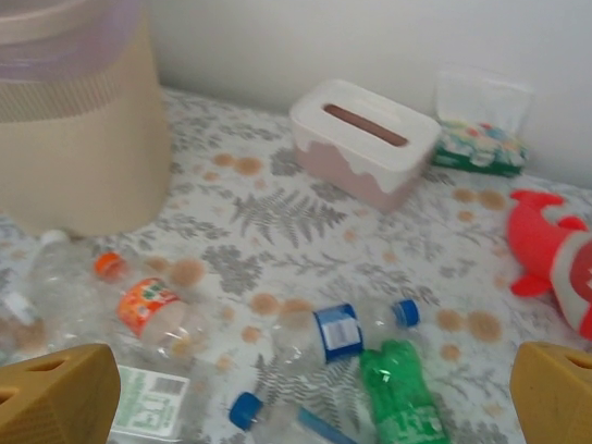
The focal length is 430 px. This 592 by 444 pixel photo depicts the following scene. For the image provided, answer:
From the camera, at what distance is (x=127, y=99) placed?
0.448 meters

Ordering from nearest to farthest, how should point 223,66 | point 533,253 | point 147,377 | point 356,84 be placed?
point 147,377, point 533,253, point 356,84, point 223,66

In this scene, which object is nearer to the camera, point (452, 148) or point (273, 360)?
point (273, 360)

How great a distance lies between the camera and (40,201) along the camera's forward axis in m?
0.500

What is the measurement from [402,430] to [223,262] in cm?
28.3

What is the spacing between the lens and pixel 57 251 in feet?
1.629

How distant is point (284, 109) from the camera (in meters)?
0.774

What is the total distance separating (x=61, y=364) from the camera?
0.273 feet

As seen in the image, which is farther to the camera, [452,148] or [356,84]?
[356,84]

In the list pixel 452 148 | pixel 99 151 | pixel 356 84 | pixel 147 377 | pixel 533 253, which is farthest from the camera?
pixel 356 84

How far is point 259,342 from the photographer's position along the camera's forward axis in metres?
0.481

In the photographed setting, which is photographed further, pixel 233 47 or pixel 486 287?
pixel 233 47

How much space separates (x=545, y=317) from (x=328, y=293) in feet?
0.845

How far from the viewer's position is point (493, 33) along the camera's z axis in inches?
21.97

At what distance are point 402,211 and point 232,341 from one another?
0.934 ft

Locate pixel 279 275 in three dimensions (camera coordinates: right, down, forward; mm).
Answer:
(-20, 66, 532)

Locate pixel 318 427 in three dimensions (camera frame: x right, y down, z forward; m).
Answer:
(0.022, 0.195, 0.411)

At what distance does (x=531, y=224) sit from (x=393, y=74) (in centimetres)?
30.3

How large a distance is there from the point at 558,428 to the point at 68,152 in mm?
474

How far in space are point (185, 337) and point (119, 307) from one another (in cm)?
7.6

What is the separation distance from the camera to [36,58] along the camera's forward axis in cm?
35.2

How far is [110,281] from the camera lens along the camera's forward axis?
0.494 metres

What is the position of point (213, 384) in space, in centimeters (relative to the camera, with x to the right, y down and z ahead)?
(-8.5, 16.9, 45.3)
